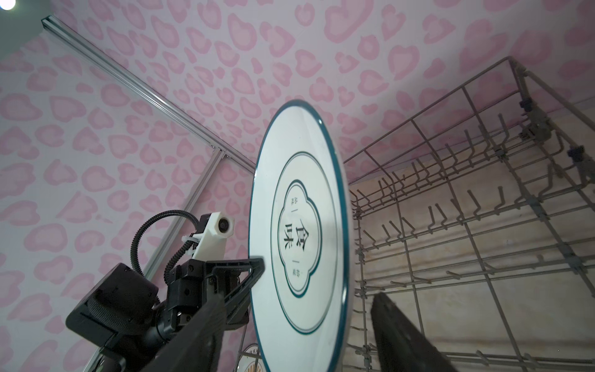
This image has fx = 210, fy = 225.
the point at column 222, row 194 depth estimate (meters):
0.804
the point at column 223, row 309 z-depth (meters):
0.103
viewer distance to the point at column 413, row 346 (meters):
0.063
the point at column 154, row 301 z-depth (meters):
0.268
distance to the point at column 284, row 67 minus distance to the point at column 447, row 317 (meters):
0.157
